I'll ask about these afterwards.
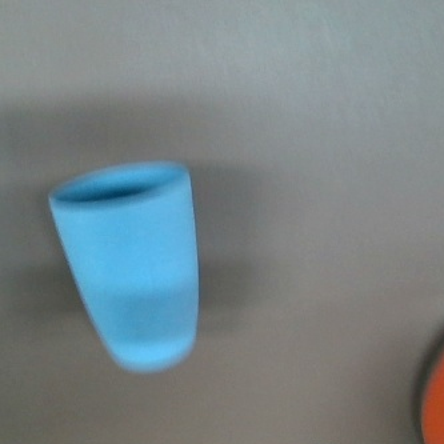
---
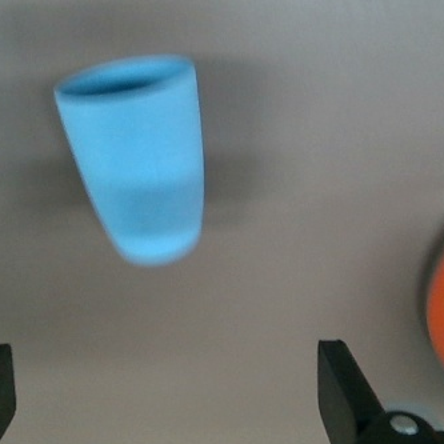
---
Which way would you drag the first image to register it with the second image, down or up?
up
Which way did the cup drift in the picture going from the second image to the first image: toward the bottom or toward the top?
toward the bottom
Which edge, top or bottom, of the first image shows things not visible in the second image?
top
